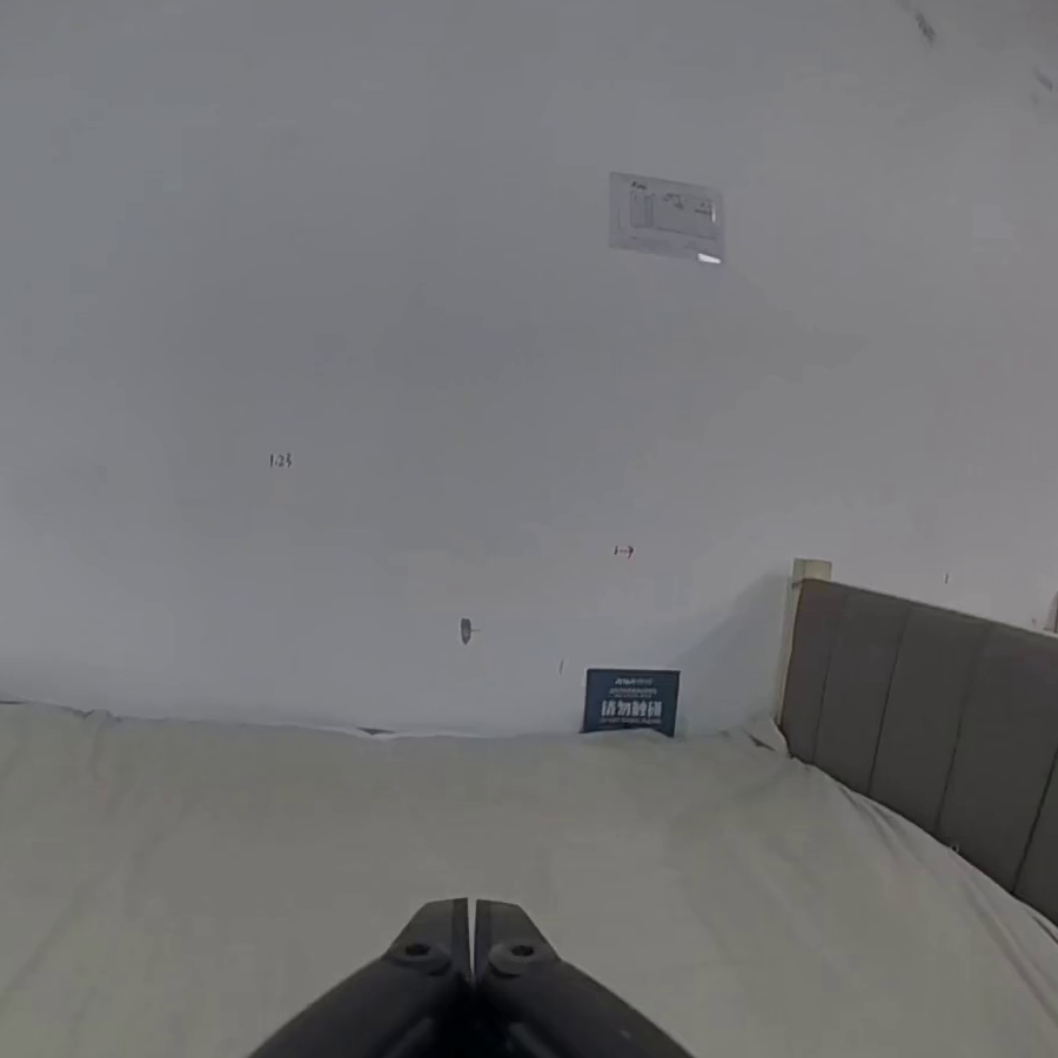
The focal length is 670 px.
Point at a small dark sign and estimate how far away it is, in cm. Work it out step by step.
Location: (620, 701)
Endpoints: (585, 699), (676, 703)
Size in the image = sqrt((676 - 585)**2 + (703 - 699)**2) = 91 px
Real size ~ 17.2 cm
Distance = focal length * real size / size in the image = 670 * 17.2 / 91 = 126.6 cm
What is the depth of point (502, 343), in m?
1.08
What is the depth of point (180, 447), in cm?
107.8
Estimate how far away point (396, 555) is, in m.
1.13
